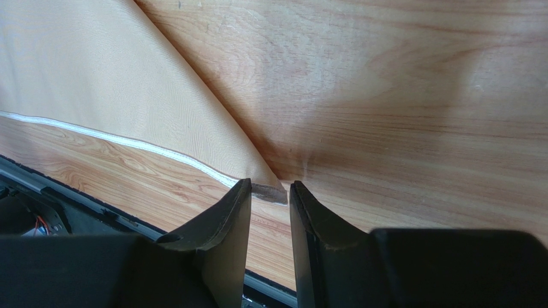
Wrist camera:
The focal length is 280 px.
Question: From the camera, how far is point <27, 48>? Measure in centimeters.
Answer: Looks like 23.6 centimeters.

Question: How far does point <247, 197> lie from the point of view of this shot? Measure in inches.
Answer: The depth is 5.0 inches.

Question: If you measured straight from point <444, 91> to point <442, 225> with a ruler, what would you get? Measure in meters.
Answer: 0.065 meters

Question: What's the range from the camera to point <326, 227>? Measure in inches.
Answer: It's roughly 3.2 inches from the lens.

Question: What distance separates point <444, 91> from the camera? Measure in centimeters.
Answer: That's 10.5 centimeters.

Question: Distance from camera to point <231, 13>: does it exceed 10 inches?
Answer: No.

